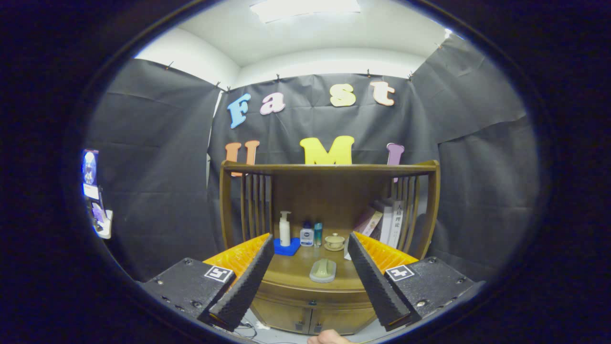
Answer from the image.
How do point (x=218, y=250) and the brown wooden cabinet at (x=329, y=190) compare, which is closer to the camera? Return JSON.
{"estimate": "brown wooden cabinet at (x=329, y=190)"}

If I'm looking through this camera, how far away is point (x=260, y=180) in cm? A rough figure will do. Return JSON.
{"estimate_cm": 62}

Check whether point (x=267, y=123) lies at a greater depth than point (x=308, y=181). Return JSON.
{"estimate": true}

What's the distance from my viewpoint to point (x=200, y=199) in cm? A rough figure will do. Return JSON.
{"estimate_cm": 95}

